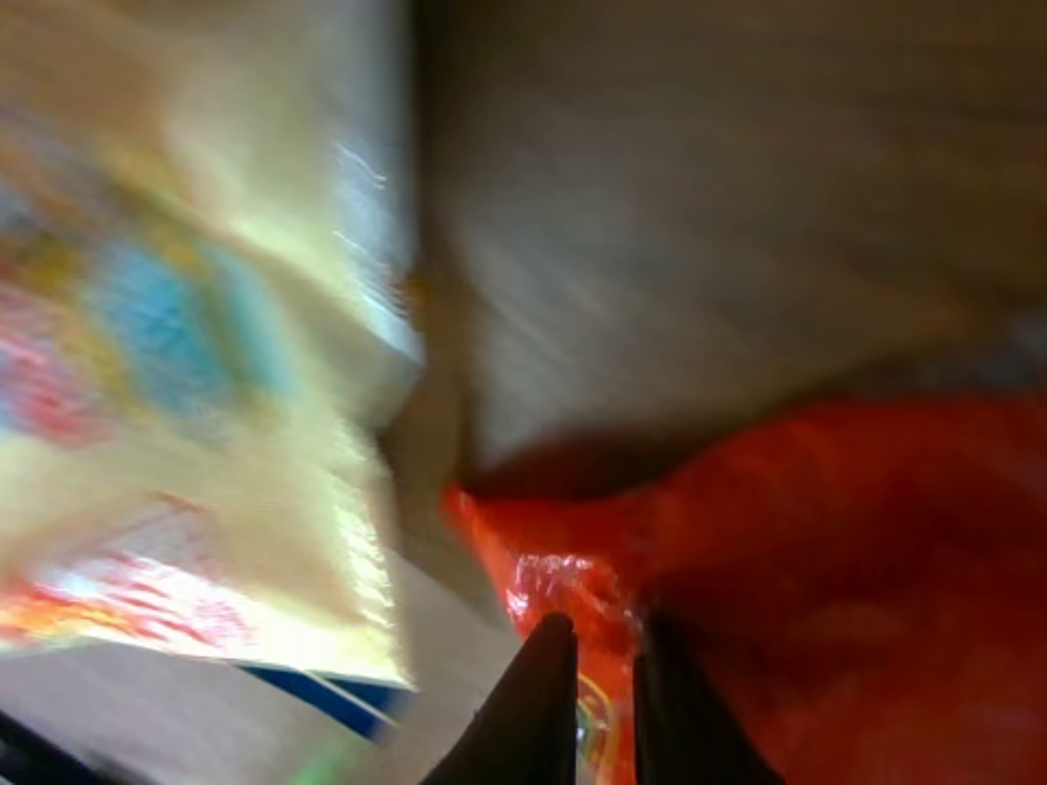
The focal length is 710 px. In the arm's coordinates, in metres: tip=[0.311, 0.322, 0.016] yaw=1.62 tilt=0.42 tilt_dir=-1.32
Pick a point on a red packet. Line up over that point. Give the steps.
Red packet: at (939, 589)
Where the gripper would land: (631, 599)
Error right in the image ~ 0.038 m
Error up in the image ~ 0.015 m
Image right, in the arm's axes = (cos(yaw), sin(yaw)) = (cos(1.62), sin(1.62)) = (-0.049, 0.999)
Image up, in the arm's axes = (-sin(yaw), cos(yaw)) = (-0.999, -0.049)
Move = error right * image right + error up * image up = 0.038 * (-0.049, 0.999) + 0.015 * (-0.999, -0.049) = (-0.017, 0.037) m
New position = tip + move = (0.311, 0.322) + (-0.017, 0.037) = (0.294, 0.359) m
Length of the move = sqrt((-0.017)**2 + 0.037**2) = 0.041 m
Lined up already (within 0.02 m)? 0.041 >= 0.02, so no
